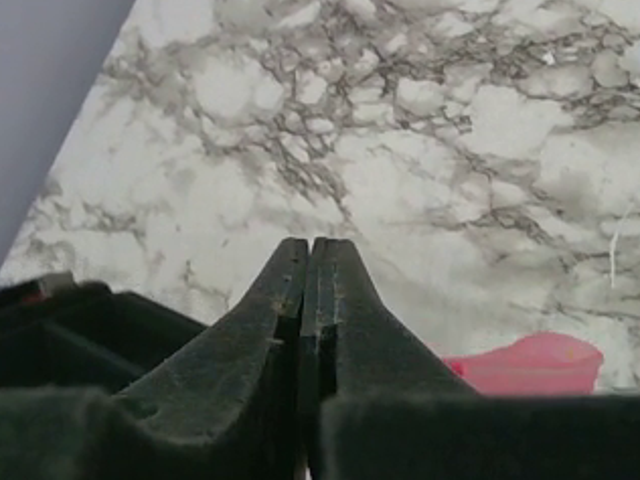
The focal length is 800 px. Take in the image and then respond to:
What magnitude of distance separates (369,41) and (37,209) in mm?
365

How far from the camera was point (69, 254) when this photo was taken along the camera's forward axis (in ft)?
2.156

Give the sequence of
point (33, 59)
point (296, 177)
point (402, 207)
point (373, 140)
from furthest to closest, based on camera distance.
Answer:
point (33, 59)
point (296, 177)
point (373, 140)
point (402, 207)

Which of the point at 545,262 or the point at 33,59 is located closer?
the point at 545,262

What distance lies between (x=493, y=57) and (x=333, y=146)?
116 millimetres

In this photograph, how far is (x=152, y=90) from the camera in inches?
26.10

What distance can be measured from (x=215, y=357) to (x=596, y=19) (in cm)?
37.4

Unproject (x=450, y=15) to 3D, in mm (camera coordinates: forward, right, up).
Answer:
(474, 80, 137)

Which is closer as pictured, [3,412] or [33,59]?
[3,412]

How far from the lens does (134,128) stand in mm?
661

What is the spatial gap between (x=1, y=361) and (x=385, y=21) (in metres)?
0.375

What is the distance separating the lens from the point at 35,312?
21.0 cm

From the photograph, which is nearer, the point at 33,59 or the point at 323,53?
the point at 323,53

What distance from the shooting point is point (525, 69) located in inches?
16.72

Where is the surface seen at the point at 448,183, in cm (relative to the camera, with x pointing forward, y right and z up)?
(43.4, 7.0, 3.1)

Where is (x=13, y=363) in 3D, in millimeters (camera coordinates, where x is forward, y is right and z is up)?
(199, -74, -29)

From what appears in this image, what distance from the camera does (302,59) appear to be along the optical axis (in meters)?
0.551

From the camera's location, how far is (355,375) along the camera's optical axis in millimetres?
85

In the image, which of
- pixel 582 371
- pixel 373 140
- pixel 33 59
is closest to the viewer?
pixel 582 371

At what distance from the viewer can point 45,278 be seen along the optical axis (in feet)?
0.739

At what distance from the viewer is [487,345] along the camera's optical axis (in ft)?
1.269

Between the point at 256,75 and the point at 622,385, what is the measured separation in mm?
347

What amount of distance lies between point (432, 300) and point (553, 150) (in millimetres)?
99
